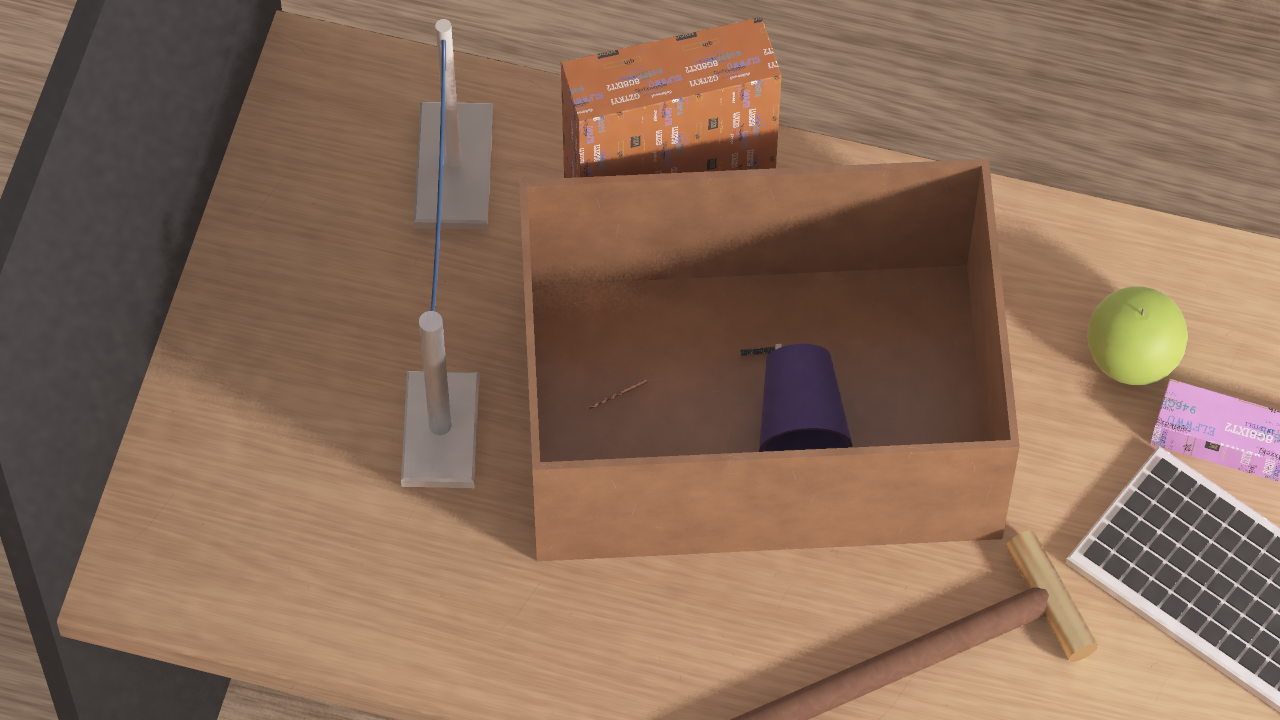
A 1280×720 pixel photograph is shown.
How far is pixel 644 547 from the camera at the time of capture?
3372mm

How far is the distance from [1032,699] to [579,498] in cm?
39.9

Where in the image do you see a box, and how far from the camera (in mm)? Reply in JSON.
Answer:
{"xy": [674, 105], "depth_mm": 3331}

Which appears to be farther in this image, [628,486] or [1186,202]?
[1186,202]

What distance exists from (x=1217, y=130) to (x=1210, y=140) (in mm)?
15

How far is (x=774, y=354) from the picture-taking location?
340.7cm

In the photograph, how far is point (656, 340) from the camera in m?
3.48

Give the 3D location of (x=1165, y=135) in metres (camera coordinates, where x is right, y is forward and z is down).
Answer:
(0.556, 4.403, -0.237)

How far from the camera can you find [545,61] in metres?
4.44

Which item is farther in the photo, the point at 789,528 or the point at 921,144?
the point at 921,144

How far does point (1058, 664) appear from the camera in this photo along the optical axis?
10.971 ft

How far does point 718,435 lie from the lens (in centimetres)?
343.5

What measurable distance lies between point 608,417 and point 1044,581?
38.6 cm

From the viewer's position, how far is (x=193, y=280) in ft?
11.50

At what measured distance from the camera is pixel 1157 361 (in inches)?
134.12

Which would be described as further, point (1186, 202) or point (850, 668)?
point (1186, 202)

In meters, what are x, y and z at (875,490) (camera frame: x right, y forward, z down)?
(0.187, 3.300, 0.103)

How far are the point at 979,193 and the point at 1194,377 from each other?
9.85 inches
